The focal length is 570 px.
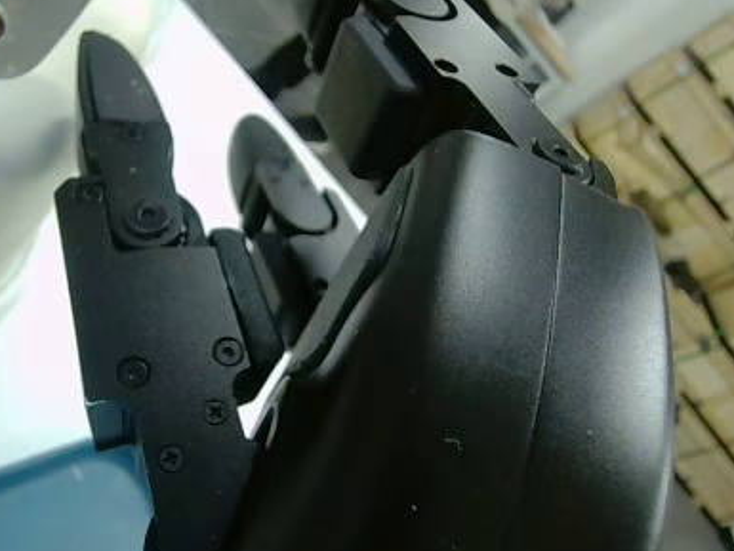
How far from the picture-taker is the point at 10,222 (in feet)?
0.39

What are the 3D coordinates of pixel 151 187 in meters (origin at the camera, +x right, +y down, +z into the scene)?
(-0.033, -0.013, 0.084)

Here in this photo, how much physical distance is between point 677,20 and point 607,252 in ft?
11.22

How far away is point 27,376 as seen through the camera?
24.0cm

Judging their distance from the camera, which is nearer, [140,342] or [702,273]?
[140,342]

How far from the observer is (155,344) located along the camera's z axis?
0.07 meters

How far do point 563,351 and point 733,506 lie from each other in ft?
11.54

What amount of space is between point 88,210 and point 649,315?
73 millimetres

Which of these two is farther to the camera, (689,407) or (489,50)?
(689,407)

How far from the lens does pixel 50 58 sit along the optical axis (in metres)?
0.12

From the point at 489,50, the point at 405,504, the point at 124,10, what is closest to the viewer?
the point at 405,504

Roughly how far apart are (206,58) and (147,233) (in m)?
0.48

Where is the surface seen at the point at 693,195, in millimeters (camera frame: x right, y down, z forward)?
(1437, -361, 2853)

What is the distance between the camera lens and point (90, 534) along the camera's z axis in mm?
225

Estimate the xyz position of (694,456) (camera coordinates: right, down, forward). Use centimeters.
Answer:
(151.6, 85.0, 300.6)

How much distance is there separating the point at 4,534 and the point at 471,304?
22.2cm

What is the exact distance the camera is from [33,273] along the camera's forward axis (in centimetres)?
26.5

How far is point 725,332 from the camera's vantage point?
287.6cm

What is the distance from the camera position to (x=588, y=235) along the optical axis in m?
0.08

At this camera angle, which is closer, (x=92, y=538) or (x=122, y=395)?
(x=122, y=395)

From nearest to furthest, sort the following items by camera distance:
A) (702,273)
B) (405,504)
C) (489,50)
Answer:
(405,504) < (489,50) < (702,273)

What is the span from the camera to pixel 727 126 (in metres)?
2.78

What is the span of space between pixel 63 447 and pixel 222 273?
20.2cm
